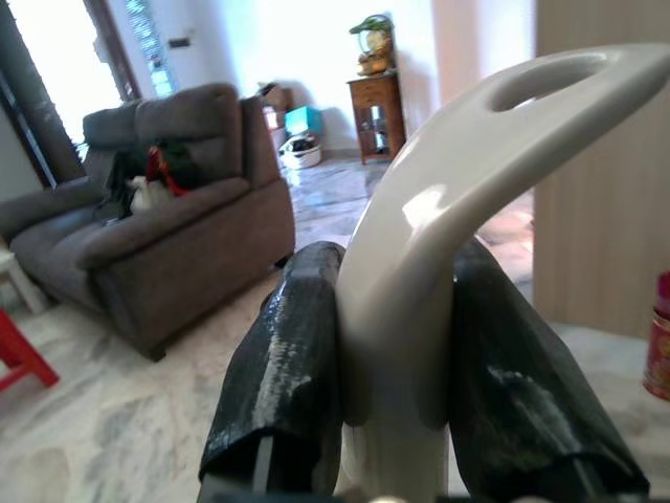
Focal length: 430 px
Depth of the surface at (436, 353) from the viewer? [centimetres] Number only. 6.6
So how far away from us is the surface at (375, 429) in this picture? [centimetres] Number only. 7.3
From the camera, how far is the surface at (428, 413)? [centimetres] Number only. 7.1
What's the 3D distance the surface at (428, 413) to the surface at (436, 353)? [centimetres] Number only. 1.3
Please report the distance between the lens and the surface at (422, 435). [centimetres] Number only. 7.4
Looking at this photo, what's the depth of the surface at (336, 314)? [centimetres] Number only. 6.8
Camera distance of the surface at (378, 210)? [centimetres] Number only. 7.1
